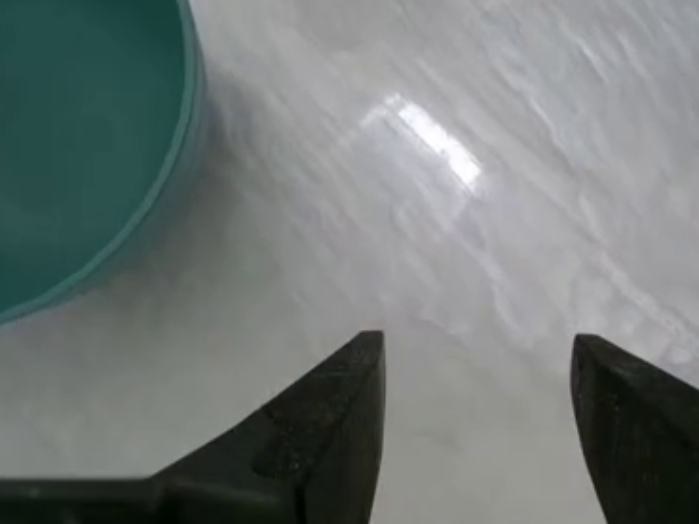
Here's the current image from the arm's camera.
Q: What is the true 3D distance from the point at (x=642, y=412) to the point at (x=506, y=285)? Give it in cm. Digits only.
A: 17.7
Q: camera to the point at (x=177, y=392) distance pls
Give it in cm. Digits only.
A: 25.6
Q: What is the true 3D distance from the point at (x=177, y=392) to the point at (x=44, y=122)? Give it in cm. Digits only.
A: 12.3
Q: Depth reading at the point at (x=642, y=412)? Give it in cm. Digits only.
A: 7.4
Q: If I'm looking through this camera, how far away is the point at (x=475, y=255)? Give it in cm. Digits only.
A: 25.1
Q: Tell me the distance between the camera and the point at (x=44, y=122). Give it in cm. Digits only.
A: 26.5
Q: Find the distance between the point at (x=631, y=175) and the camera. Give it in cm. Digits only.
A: 24.8
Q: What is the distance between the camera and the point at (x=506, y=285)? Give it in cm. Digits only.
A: 24.8
